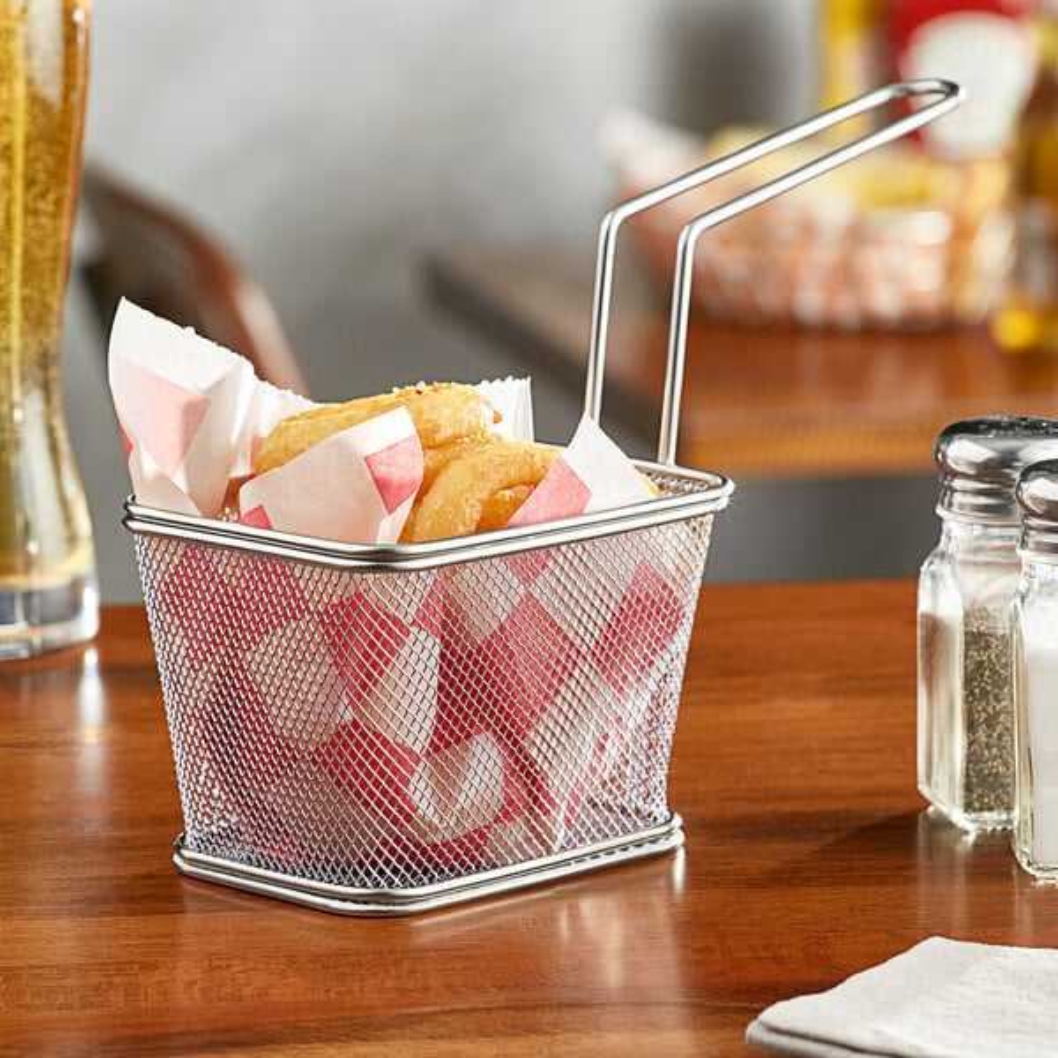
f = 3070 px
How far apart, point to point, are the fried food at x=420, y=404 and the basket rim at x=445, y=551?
44 mm.

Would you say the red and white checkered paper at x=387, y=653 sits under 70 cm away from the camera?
Yes.

